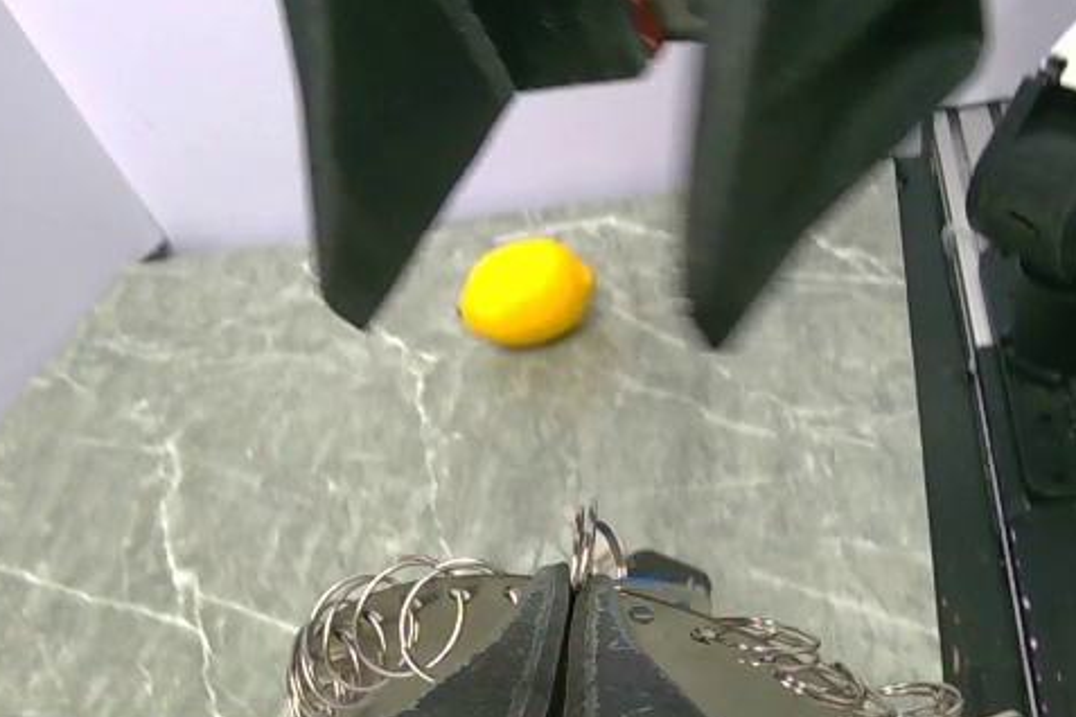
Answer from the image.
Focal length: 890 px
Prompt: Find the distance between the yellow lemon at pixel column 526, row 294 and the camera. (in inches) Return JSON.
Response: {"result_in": 22.3}

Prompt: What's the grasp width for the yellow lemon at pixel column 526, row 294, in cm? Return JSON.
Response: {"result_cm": 8.3}

